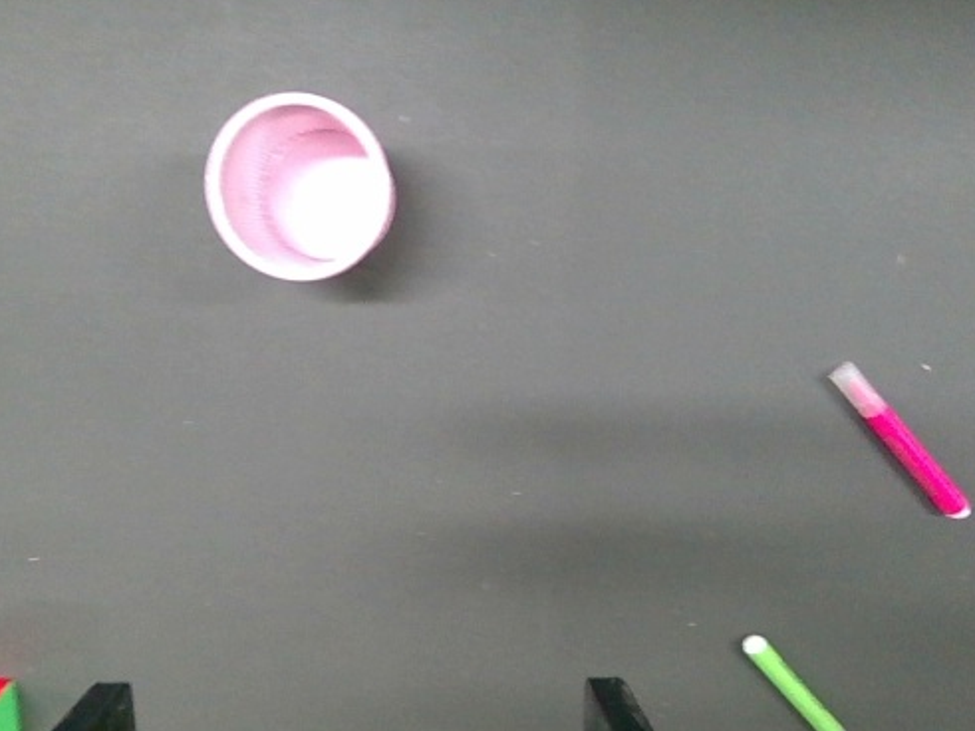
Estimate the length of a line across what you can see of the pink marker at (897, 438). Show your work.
Physical size ≈ 13.1 cm
Edges: (838, 368), (963, 517)
Size in pixels = √((963 - 838)² + (517 - 368)²) = 194 px
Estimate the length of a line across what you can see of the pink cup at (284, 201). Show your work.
Physical size ≈ 9.2 cm
Edges: (233, 253), (365, 121)
Size in pixels = √((365 - 233)² + (253 - 121)²) = 187 px
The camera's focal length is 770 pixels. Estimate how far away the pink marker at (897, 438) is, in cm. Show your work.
Depth = focal length × physical size / size in pixels = 770 × 13.1 / 194 = 52.0 cm
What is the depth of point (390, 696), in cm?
55.9
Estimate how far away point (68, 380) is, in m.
0.508
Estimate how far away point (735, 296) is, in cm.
47.9
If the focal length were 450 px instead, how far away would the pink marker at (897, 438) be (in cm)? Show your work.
Depth = focal length × physical size / size in pixels = 450 × 13.1 / 194 = 30.4 cm
